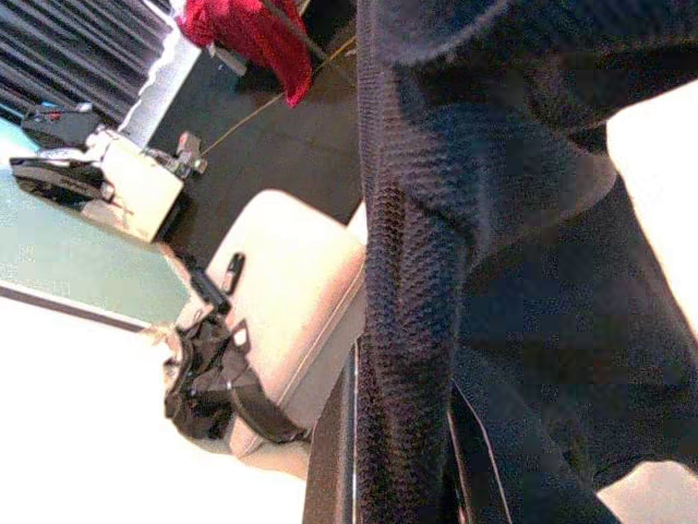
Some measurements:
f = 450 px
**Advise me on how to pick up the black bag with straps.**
Grip it firmly by a strap or a gathered fold, and watch that loose straps don't snag.

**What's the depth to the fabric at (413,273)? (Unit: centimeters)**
6.0

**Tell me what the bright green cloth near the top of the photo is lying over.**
That cloth is red, not green.

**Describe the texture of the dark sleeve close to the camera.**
It has a ribbed, bumpy knit texture.

